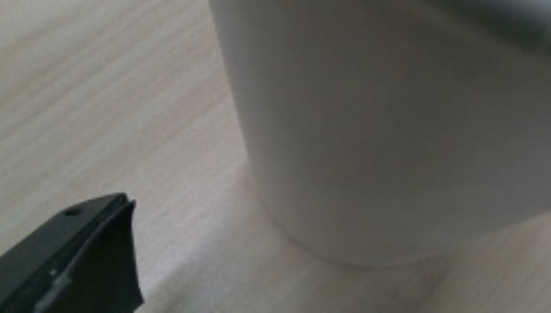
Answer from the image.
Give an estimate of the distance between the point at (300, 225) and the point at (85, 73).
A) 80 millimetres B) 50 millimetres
A
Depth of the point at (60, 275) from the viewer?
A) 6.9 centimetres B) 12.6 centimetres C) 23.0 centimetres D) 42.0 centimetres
A
